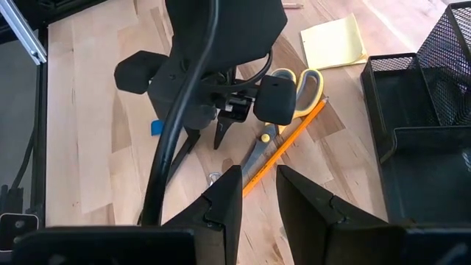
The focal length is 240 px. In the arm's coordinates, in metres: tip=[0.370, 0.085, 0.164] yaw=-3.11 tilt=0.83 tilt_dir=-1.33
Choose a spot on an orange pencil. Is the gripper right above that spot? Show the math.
Orange pencil: at (319, 107)
Going straight down, the gripper lands at: (285, 216)
Error right in the picture ~ 0.053 m
Error up in the picture ~ 0.129 m
Picture right, in the arm's axes = (cos(yaw), sin(yaw)) = (cos(-3.11), sin(-3.11)) = (-1.000, -0.032)
Picture up, in the arm's axes = (-sin(yaw), cos(yaw)) = (0.032, -1.000)
Move = error right * picture right + error up * picture up = 0.053 * (-1.000, -0.032) + 0.129 * (0.032, -1.000) = (-0.049, -0.131) m
New position = tip + move = (0.370, 0.085) + (-0.049, -0.131) = (0.321, -0.046) m
Length of the move = sqrt((-0.049)**2 + (-0.131)**2) = 0.140 m
Lined up (within 0.02 m)? 0.140 >= 0.02, so no
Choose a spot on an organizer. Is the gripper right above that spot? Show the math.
Organizer: at (416, 83)
Going straight down, the gripper lands at: (285, 216)
Error right in the picture ~ 0.165 m
Error up in the picture ~ 0.143 m
Picture right, in the arm's axes = (cos(yaw), sin(yaw)) = (cos(-3.11), sin(-3.11)) = (-1.000, -0.032)
Picture up, in the arm's axes = (-sin(yaw), cos(yaw)) = (0.032, -1.000)
Move = error right * picture right + error up * picture up = 0.165 * (-1.000, -0.032) + 0.143 * (0.032, -1.000) = (-0.160, -0.148) m
New position = tip + move = (0.370, 0.085) + (-0.160, -0.148) = (0.210, -0.063) m
Length of the move = sqrt((-0.160)**2 + (-0.148)**2) = 0.218 m
Lined up (within 0.02 m)? 0.218 >= 0.02, so no
